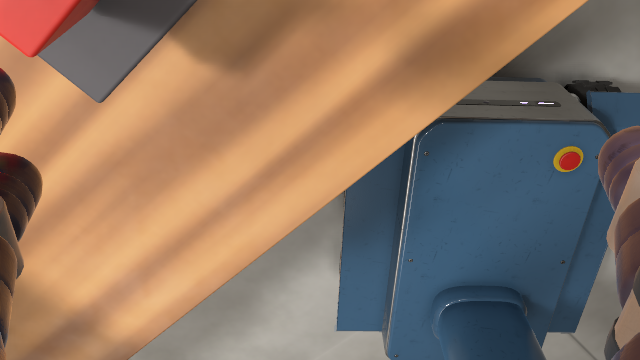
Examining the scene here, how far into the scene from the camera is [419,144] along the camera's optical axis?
0.87 metres

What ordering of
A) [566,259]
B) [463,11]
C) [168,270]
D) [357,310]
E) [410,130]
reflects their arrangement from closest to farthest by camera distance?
1. [463,11]
2. [410,130]
3. [168,270]
4. [566,259]
5. [357,310]

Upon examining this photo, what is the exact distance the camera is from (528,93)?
0.96 m

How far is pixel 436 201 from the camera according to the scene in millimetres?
929

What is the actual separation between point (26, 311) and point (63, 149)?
14.6 centimetres

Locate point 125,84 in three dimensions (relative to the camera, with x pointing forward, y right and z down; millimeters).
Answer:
(307, -109, -54)

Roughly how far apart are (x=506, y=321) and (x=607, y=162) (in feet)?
2.99

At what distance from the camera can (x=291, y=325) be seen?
1.46 meters

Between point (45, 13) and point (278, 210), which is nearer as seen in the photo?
point (45, 13)

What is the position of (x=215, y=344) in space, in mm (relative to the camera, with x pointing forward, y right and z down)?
(1488, -284, 447)

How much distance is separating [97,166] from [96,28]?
0.463 ft

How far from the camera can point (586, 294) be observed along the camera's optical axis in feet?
3.73

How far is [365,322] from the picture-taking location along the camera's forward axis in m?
1.17

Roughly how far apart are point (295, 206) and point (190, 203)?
67 mm

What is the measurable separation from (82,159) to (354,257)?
788 millimetres

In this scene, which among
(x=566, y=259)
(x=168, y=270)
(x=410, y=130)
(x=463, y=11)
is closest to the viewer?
(x=463, y=11)

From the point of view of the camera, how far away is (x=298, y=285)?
1381 mm

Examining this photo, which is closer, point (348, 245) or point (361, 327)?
point (348, 245)

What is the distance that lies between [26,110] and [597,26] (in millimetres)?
1043

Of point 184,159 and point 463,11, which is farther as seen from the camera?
point 184,159

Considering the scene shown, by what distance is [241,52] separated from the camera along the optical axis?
299mm

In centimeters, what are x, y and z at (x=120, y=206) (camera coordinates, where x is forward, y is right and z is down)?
(35.1, -12.8, 1.7)

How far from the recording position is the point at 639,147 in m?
0.12
